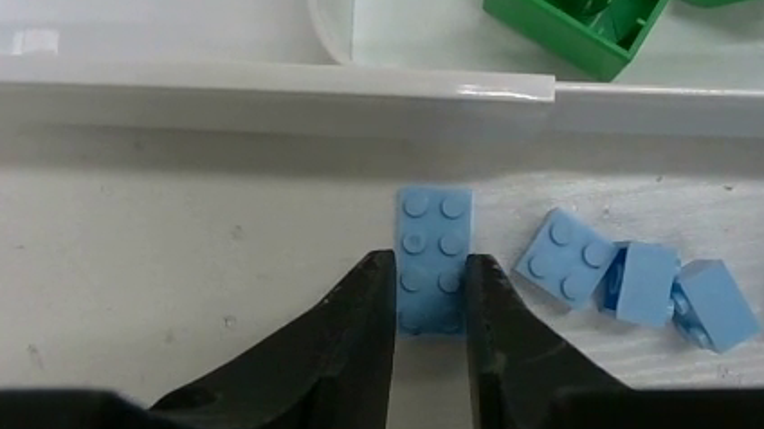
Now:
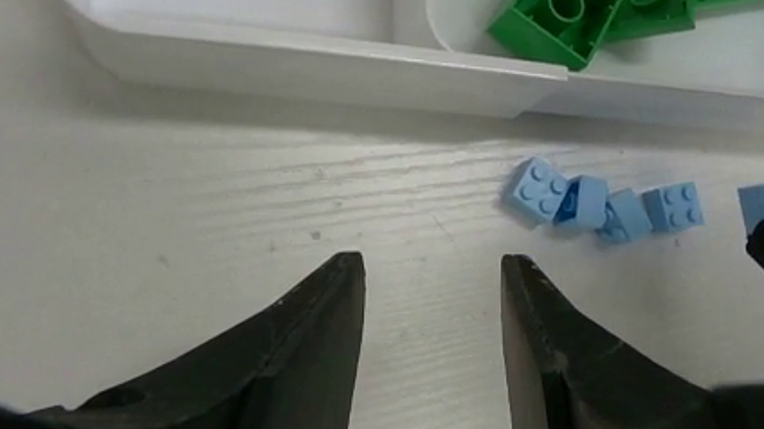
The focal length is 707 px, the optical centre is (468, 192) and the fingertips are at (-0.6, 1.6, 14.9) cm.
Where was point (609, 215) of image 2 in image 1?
[680, 305]
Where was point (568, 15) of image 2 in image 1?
out of view
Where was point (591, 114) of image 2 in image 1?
[664, 131]
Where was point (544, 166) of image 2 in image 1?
[569, 224]
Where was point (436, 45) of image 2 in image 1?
[326, 59]
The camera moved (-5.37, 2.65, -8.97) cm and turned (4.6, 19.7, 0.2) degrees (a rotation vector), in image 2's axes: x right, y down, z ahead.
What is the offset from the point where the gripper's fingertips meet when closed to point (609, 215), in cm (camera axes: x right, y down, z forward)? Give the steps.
In image 1: (680, 305)
Lens distortion: small
Without the rotation = (680, 305) rotated by (-4.6, -19.7, -0.2) degrees = (433, 358)
Shift in x = 433 − 609 = -176 px
Pixels from centre = 433 − 468 = -35 px
Depth = (focal length × move right − pixels from centre × move ahead) / shift = (707 × (-5.37) − (-35) × (-8.97)) / (-176) = (-3796.59 − 313.95) / (-176) = -4110.54 / (-176) = 23.4 cm
Right of the camera = (x − centre x) × depth / focal length = (609 − 468) × 23.4 / 707 = 4.7 cm
Down from the camera = (y − centre y) × depth / focal length = (215 − 192) × 23.4 / 707 = 0.8 cm
From the fingertips = (right, down, depth) − fingertips = (4.7, 0.8, 23.4) − (-0.6, 1.6, 14.9) = (5.3, -0.8, 8.5) cm
Would closing now pinch that exact spot? no
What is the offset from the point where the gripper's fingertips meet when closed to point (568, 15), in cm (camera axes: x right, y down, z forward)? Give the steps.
In image 1: out of view, so can't triangulate
Depth by eye ≈ 23.3 cm
Right of the camera = (x − centre x) × depth / focal length = (568 − 468) × 23.3 / 707 = 3.3 cm
Down from the camera = (y − centre y) × depth / focal length = (15 − 192) × 23.3 / 707 = -5.8 cm
From the fingertips = (right, down, depth) − fingertips = (3.3, -5.8, 23.3) − (-0.6, 1.6, 14.9) = (3.9, -7.4, 8.4) cm
Would closing now pinch that exact spot? no
